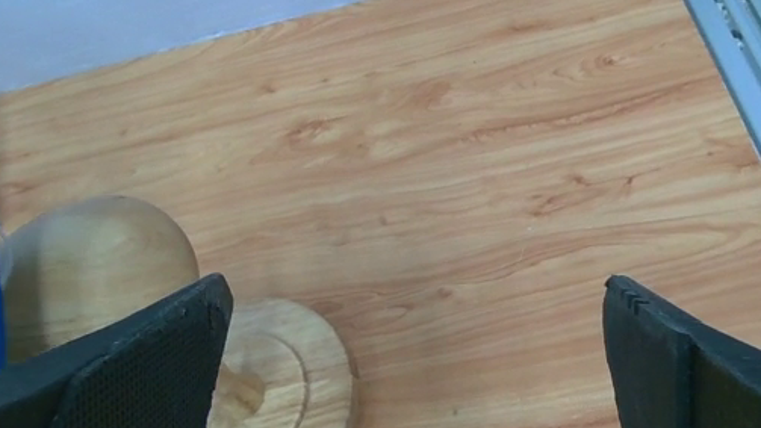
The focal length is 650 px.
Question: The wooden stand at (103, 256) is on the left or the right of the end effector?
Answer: left

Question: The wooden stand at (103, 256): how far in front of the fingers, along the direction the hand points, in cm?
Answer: 8.4

